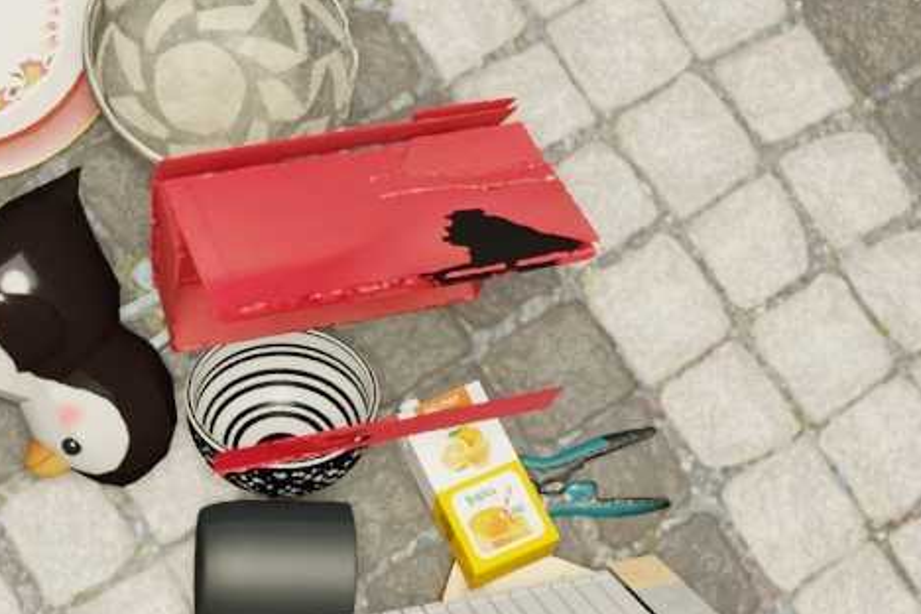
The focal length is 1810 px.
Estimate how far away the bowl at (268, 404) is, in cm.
114.0
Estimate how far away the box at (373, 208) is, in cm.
101.7
